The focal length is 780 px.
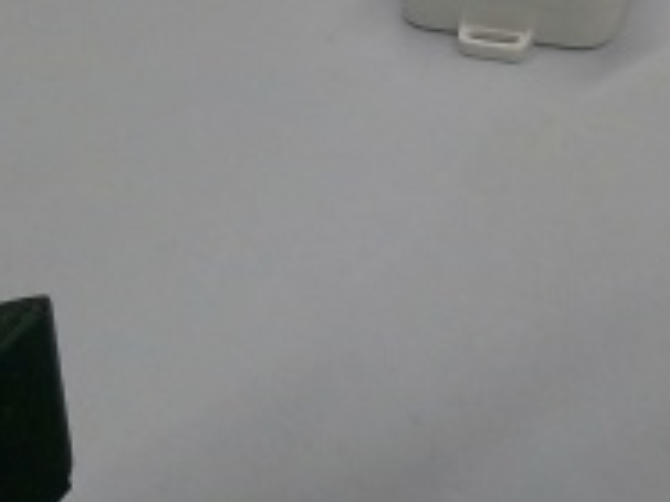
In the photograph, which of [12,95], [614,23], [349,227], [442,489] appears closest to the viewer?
[442,489]

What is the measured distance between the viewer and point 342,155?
225 millimetres

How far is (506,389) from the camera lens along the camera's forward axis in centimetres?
17.0

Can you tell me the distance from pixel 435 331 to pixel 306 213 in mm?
52

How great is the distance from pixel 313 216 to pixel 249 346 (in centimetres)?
4.2

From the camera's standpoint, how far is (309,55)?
257 mm

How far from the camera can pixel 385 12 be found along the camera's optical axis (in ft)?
0.87

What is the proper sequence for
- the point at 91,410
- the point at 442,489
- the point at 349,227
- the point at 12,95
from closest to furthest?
the point at 442,489, the point at 91,410, the point at 349,227, the point at 12,95

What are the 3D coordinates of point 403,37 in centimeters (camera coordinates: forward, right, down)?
(25.6, 2.2, -6.8)

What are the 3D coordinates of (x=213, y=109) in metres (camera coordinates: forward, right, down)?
(0.246, -0.037, -0.043)

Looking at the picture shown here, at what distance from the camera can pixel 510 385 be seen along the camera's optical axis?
0.17m

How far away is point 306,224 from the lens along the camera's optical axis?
8.27 inches

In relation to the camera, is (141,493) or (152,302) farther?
(152,302)

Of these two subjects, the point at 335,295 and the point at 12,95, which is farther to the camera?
the point at 12,95

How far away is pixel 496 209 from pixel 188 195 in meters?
0.09

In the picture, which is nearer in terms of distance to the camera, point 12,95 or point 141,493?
point 141,493

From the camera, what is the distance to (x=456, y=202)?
0.678ft

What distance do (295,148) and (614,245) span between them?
9.4 centimetres

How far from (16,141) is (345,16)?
11.3 cm

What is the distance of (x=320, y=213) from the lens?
0.21 metres

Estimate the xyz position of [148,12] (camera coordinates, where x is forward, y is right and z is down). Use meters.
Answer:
(0.286, -0.065, -0.083)

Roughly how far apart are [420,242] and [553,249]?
33 mm

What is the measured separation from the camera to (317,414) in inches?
6.82
